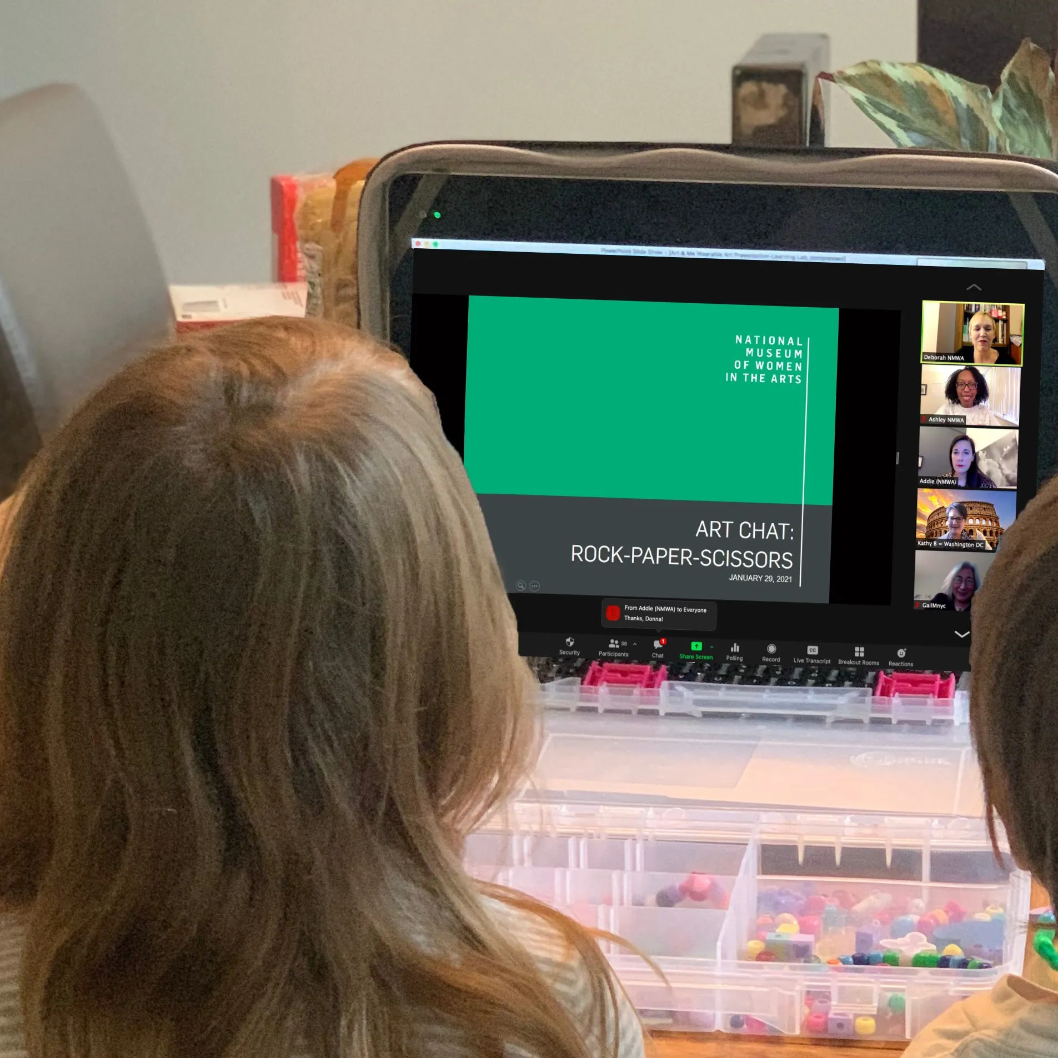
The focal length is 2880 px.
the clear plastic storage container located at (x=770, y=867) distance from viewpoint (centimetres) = 126.7
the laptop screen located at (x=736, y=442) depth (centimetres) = 136.9
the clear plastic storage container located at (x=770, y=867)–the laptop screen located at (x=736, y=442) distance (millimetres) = 216
